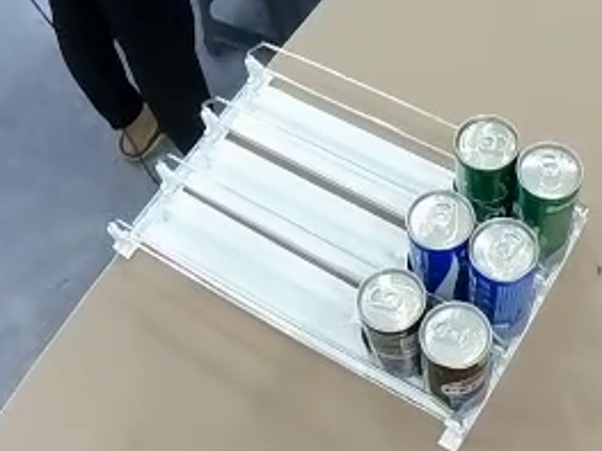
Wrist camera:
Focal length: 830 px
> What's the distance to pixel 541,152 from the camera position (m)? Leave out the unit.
0.613
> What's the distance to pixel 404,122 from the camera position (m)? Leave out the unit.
0.814
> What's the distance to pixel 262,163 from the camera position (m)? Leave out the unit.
0.813
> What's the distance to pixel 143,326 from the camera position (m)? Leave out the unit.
0.756
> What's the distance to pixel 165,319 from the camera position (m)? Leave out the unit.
0.757
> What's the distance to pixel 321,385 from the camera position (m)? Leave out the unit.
0.704
